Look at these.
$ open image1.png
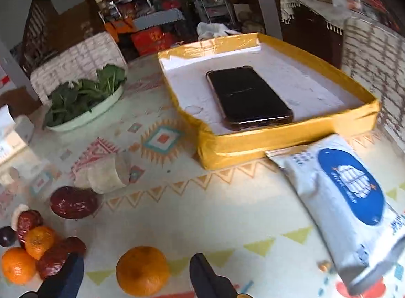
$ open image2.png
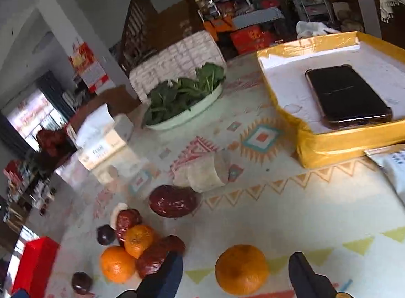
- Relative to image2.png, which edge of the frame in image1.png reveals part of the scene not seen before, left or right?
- Right
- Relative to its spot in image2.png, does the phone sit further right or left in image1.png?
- Left
